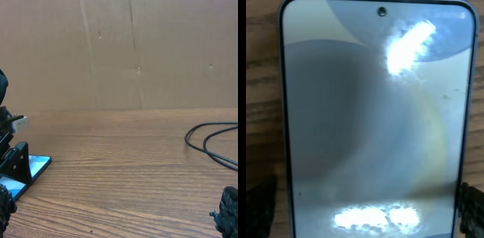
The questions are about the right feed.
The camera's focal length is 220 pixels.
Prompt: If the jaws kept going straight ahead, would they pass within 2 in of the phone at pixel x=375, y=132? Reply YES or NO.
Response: YES.

